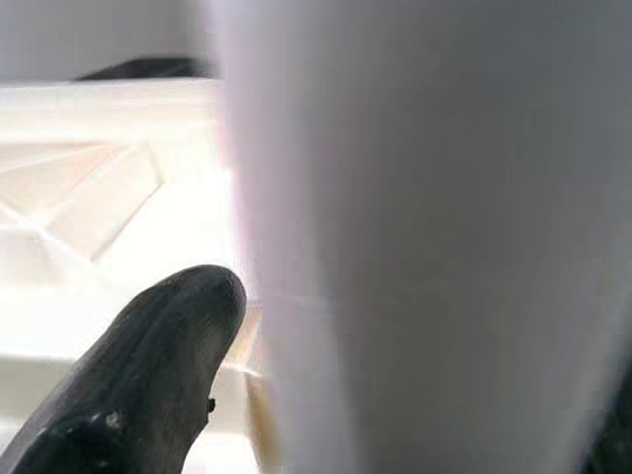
**Question:** Looking at this photo, what's the depth of point [167, 389]?
A. 105 millimeters
B. 44 millimeters
C. 68 millimeters
D. 163 millimeters
**Answer:** C

**Question:** Looking at this photo, what's the depth of point [163, 355]?
A. 142 millimeters
B. 292 millimeters
C. 602 millimeters
D. 69 millimeters
**Answer:** D

**Question:** Looking at this photo, what's the depth of point [173, 311]?
A. 152 millimeters
B. 75 millimeters
**Answer:** B

**Question:** Looking at this photo, what's the depth of point [71, 382]?
A. 291 millimeters
B. 64 millimeters
C. 136 millimeters
**Answer:** B

**Question:** Looking at this photo, what's the depth of point [186, 286]?
A. 333 millimeters
B. 41 millimeters
C. 82 millimeters
D. 166 millimeters
**Answer:** C

**Question:** Looking at this photo, what's the depth of point [170, 334]?
A. 72 millimeters
B. 149 millimeters
**Answer:** A

**Question:** How far is point [121, 342] from where the picture was taken?
A. 68 millimeters
B. 39 millimeters
**Answer:** A

**Question:** For the log: distance between point [121, 342] and point [163, 355]?
**Answer:** 6 millimeters

